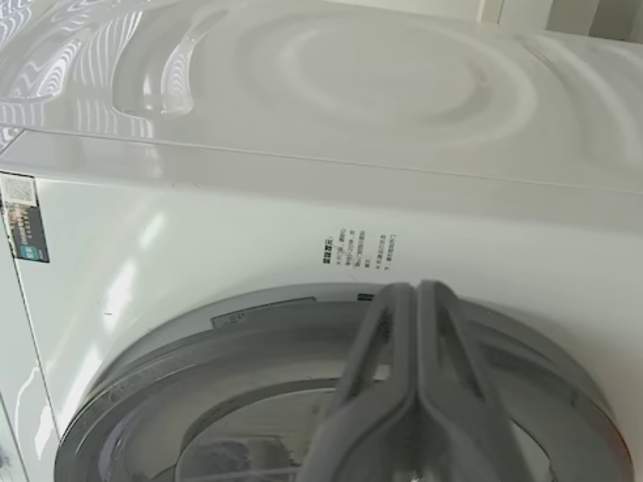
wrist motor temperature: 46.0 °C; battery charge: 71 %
For the whole machine seen at 397,158 and point 570,106, which is farther from the camera? Answer: Point 570,106.
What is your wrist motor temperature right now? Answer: My wrist motor temperature is 46.0 °C.
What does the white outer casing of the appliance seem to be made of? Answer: Painted metal or plastic
Give me the range from the camera to point 383,82. I need it in metres. Answer: 0.593 m.
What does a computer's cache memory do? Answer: It keeps frequently used data close to the processor so it can be reached faster.
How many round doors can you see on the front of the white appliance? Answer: Just one
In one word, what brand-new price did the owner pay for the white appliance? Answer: Unknown
Please report the distance between the lens and point 254,261. I need it in metres. Answer: 0.428 m.
